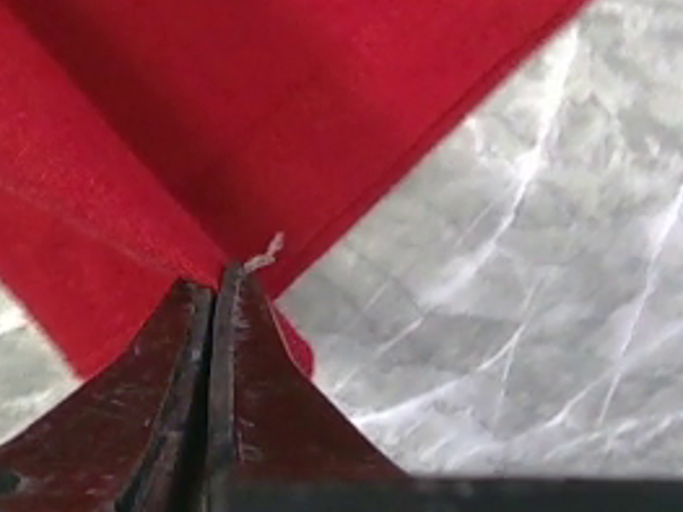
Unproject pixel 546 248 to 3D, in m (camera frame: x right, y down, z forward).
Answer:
(0.042, -0.002, 0.218)

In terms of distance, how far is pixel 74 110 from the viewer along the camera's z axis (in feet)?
0.558

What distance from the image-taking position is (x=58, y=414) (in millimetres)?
93

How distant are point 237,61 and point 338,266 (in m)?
0.048

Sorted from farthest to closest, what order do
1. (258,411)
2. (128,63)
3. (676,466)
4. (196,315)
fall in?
(676,466)
(128,63)
(196,315)
(258,411)

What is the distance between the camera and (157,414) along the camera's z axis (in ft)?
0.304

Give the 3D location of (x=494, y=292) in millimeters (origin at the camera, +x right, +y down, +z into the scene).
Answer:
(32, 7, 220)

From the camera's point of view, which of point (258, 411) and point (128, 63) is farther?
point (128, 63)

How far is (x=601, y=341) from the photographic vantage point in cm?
22.5

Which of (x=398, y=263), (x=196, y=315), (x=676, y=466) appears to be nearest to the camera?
(x=196, y=315)

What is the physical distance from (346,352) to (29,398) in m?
0.068

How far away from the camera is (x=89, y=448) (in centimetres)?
8.4

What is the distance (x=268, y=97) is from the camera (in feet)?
0.652

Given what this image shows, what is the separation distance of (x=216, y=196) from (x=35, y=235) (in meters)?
0.037

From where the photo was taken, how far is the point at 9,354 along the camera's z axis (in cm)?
21.2

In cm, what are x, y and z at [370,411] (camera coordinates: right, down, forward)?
(0.6, 3.3, 22.5)

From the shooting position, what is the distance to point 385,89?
20.1 centimetres

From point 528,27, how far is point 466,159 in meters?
0.029

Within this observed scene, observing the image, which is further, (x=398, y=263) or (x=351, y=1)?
(x=398, y=263)

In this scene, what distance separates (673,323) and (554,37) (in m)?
0.067

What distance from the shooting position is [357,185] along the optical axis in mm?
207

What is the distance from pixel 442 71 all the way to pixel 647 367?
0.080 metres
